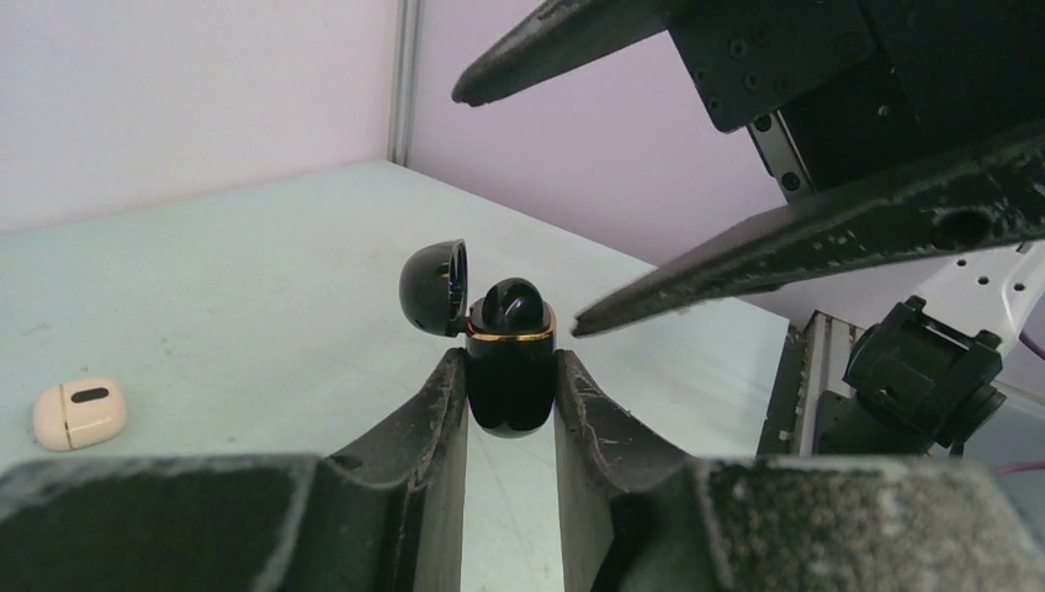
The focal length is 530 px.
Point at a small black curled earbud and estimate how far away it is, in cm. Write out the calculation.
Location: (505, 323)
Edges: (434, 245), (548, 415)
Span in the image = sqrt((548 - 434)**2 + (415 - 245)**2) = 205 px
Physical span ~ 5.0 cm
Depth = focal length * physical span / span in the image = 530 * 5.0 / 205 = 12.9 cm
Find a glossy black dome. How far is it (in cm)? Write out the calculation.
Location: (433, 278)
Edges: (433, 244), (433, 333)
Span in the image = 333 - 244 = 89 px
Physical span ~ 2.1 cm
Depth = focal length * physical span / span in the image = 530 * 2.1 / 89 = 12.5 cm
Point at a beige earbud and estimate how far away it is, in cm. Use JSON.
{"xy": [81, 410], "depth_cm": 32.8}
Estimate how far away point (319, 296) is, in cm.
52.9
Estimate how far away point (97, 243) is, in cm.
53.2
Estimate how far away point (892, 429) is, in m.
0.400
